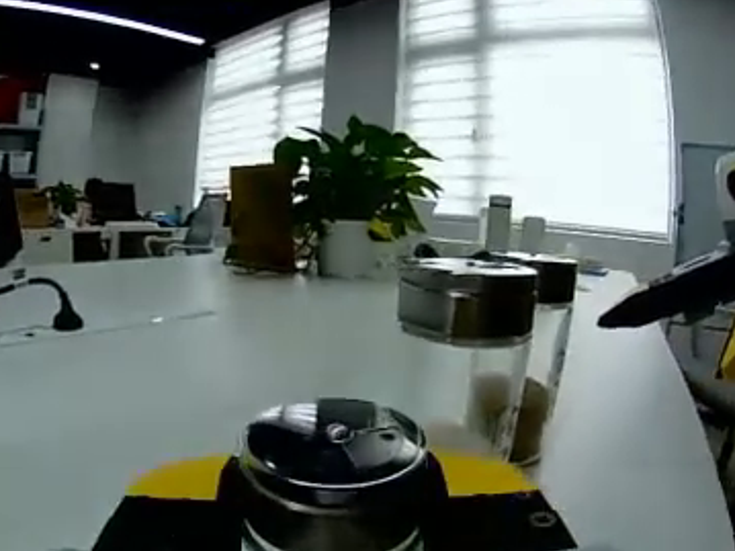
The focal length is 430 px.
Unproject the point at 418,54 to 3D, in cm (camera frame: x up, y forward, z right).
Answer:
(146.1, 257.7, 36.0)

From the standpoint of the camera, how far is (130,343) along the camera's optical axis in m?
0.385

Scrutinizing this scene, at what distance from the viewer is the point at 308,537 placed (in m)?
0.076

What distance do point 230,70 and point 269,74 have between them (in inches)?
24.91

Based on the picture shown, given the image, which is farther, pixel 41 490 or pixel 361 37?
pixel 361 37

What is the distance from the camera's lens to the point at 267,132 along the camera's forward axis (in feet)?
11.439

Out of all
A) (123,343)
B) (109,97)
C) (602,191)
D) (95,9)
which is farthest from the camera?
(109,97)

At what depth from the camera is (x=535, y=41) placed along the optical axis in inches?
83.82

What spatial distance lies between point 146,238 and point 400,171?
97.67 inches

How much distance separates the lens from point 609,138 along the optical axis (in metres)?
1.974

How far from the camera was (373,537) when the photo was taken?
3.08 inches

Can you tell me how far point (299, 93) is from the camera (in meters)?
3.235

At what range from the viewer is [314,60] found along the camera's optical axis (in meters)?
3.124

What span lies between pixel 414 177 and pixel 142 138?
501.4 cm

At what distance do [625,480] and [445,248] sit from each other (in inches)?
36.19

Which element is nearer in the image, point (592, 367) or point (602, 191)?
point (592, 367)

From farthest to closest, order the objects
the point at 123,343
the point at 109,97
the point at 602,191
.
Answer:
the point at 109,97
the point at 602,191
the point at 123,343

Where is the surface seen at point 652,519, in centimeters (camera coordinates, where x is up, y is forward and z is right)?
(-12.6, 16.0, 15.0)

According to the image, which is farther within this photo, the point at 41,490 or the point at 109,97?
the point at 109,97

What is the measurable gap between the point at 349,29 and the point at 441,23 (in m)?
0.740

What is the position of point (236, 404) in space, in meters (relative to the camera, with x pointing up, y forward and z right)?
(-0.093, 0.289, -0.093)

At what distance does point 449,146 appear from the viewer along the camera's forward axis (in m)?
2.525

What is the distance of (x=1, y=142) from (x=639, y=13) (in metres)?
5.701
